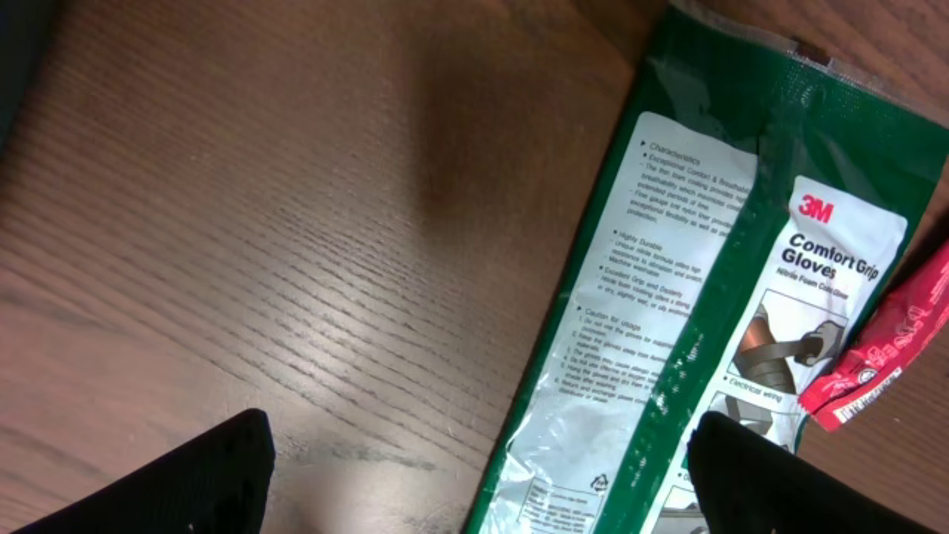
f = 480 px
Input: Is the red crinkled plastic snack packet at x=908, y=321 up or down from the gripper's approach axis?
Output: In the end effector's frame, pointing straight at the red crinkled plastic snack packet at x=908, y=321 requires the gripper to move down.
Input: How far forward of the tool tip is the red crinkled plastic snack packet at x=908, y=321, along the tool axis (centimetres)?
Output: The approach-axis offset between the TCP and the red crinkled plastic snack packet at x=908, y=321 is 10.1 cm.
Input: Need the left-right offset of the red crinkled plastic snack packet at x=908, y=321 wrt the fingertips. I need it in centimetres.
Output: Seen from the wrist camera, the red crinkled plastic snack packet at x=908, y=321 is offset from the fingertips by 18.2 cm to the right.
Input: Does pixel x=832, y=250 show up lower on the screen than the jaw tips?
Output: No.
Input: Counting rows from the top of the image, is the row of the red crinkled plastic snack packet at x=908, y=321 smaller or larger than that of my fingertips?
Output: The row number is smaller for the red crinkled plastic snack packet at x=908, y=321.
